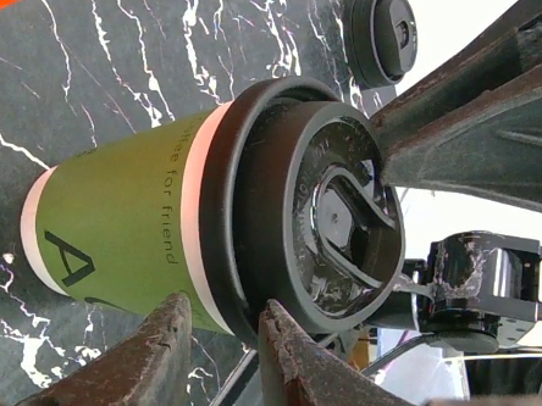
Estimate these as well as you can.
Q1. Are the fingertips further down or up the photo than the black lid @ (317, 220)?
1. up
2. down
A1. 2. down

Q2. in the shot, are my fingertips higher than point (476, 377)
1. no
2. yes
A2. 2. yes

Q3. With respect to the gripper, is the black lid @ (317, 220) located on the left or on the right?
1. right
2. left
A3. 1. right

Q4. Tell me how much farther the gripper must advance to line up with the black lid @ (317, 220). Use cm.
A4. 2.2 cm

